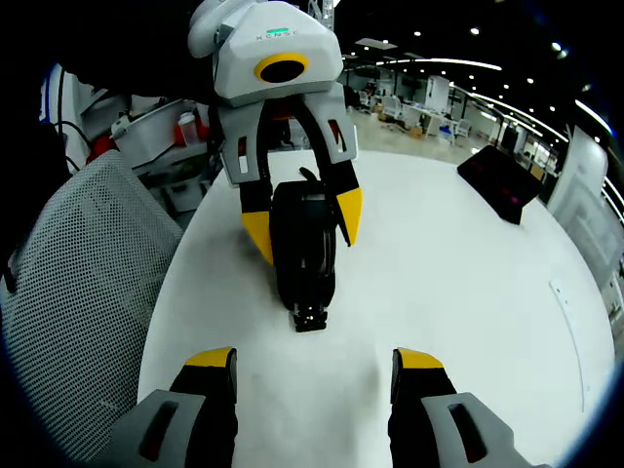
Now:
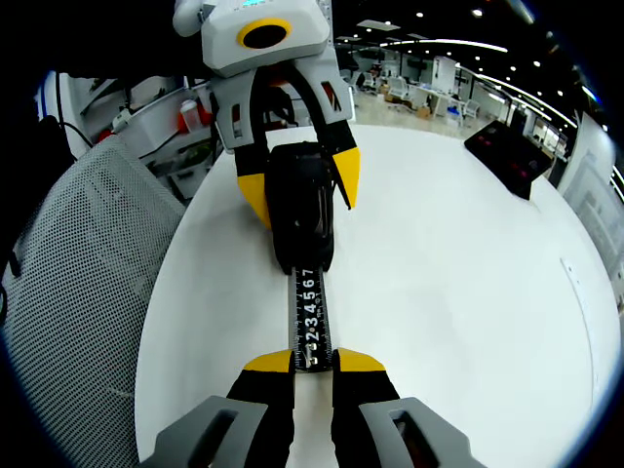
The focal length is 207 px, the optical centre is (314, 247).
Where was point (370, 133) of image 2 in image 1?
[368, 159]
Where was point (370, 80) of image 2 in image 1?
[365, 99]
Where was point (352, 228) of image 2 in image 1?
[350, 256]
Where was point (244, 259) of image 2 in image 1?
[244, 288]
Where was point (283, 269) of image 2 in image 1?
[284, 303]
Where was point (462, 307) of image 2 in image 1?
[452, 333]
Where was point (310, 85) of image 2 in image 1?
[317, 121]
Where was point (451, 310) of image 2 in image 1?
[442, 336]
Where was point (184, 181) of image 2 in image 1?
[178, 194]
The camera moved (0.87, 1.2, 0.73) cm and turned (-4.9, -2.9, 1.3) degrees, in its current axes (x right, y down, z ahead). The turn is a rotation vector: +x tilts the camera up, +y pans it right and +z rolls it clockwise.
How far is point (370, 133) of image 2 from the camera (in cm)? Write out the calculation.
Same point in image 1: (368, 159)
Lens distortion: too large to triangulate
Depth ≈ 38.6 cm
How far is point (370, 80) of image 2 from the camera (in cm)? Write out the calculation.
Same point in image 1: (365, 99)
Lens distortion: too large to triangulate
Depth ≈ 333.0 cm
